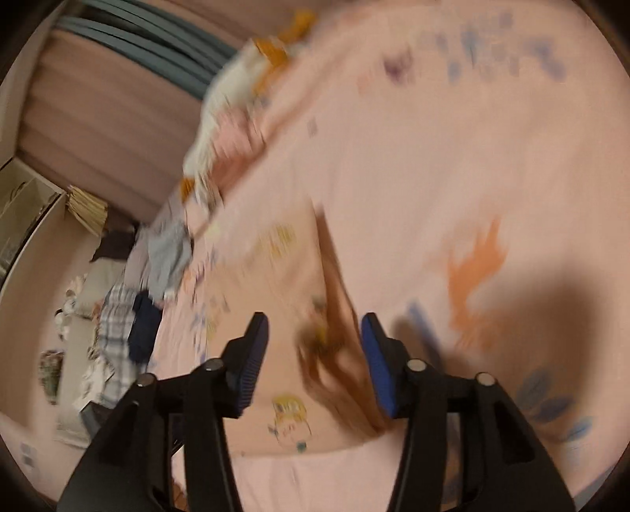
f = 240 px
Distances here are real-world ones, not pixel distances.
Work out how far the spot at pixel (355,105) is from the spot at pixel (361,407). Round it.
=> Approximately 15 in.
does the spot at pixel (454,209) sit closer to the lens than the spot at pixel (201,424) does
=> Nope.
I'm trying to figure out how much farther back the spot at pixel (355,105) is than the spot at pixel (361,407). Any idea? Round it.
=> Approximately 7 in.
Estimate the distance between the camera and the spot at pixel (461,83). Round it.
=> Approximately 7 in.
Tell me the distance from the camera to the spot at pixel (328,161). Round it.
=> Approximately 12 in.
